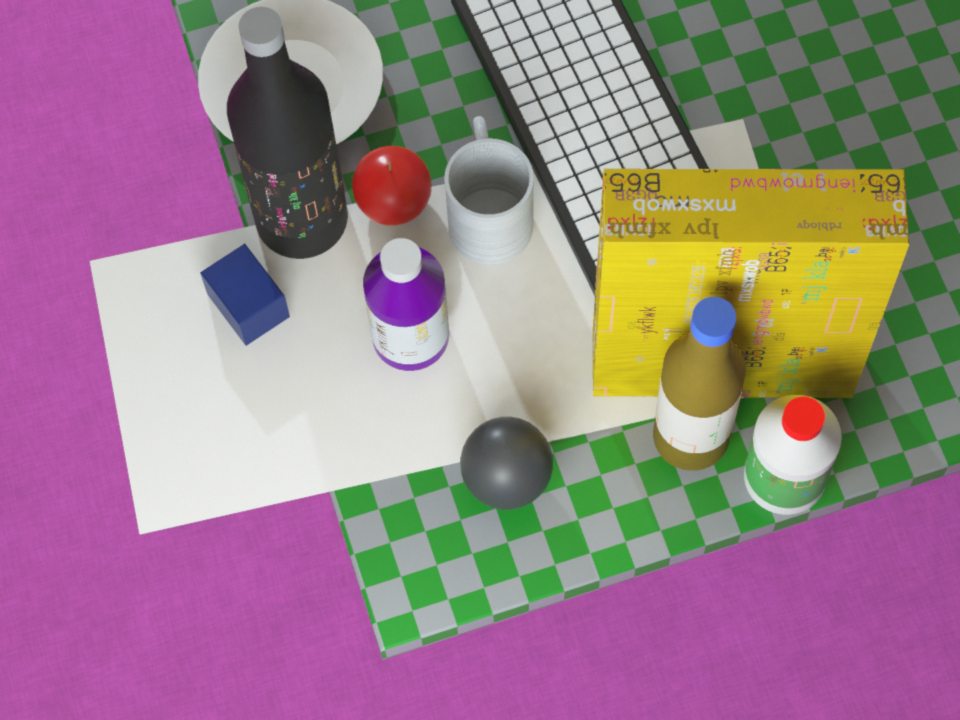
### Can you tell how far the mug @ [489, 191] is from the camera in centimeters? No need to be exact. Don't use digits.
One hundred eighty-two centimetres

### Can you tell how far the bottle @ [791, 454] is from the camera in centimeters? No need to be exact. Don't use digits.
One hundred sixty-two centimetres

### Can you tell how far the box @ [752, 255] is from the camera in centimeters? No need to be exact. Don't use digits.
One hundred fifty centimetres

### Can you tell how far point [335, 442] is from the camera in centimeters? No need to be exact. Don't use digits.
One hundred seventy-four centimetres

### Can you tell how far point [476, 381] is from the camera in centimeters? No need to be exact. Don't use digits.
One hundred seventy-six centimetres

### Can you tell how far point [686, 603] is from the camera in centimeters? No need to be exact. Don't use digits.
Two hundred sixty-four centimetres

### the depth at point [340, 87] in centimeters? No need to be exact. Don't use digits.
One hundred eighty-six centimetres

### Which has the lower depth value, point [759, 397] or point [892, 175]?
Point [892, 175]

